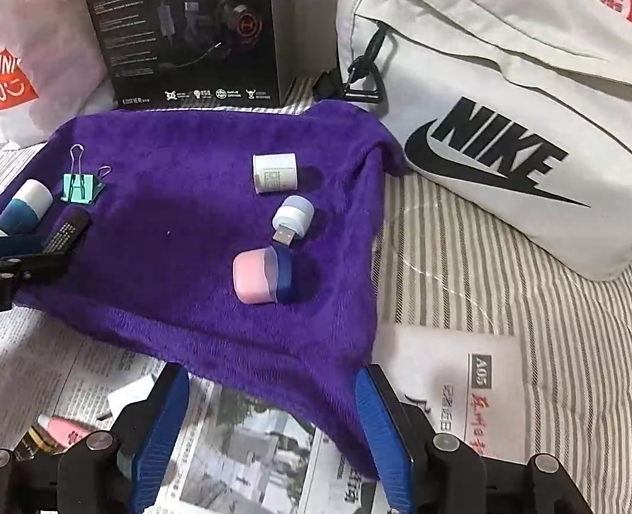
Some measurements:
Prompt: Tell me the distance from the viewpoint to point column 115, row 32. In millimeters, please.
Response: Around 297 millimeters.

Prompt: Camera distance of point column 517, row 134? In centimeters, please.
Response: 20.2 centimeters.

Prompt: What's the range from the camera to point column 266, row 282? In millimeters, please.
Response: I'd say 202 millimeters.

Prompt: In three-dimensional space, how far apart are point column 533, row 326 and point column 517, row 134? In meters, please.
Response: I get 0.126 meters.

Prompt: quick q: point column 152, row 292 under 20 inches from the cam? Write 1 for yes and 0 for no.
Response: 1

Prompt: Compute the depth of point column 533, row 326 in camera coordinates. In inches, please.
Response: Roughly 8.2 inches.

